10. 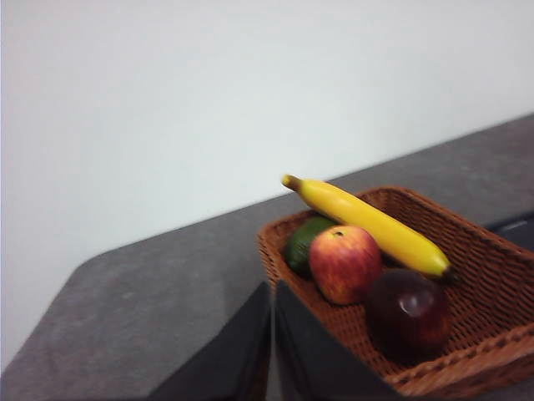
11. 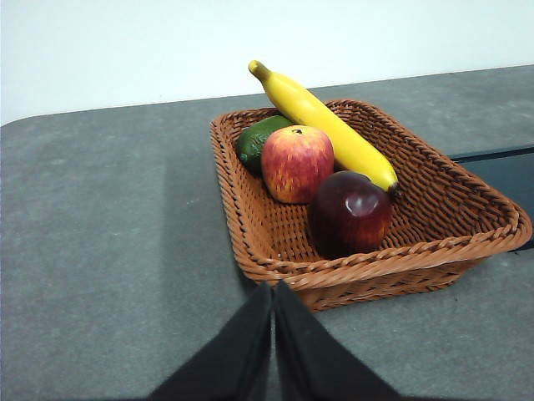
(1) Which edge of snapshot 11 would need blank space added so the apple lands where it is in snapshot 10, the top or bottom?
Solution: top
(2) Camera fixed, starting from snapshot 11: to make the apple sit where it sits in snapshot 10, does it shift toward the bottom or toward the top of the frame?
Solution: toward the bottom
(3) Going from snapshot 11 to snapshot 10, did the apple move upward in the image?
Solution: no
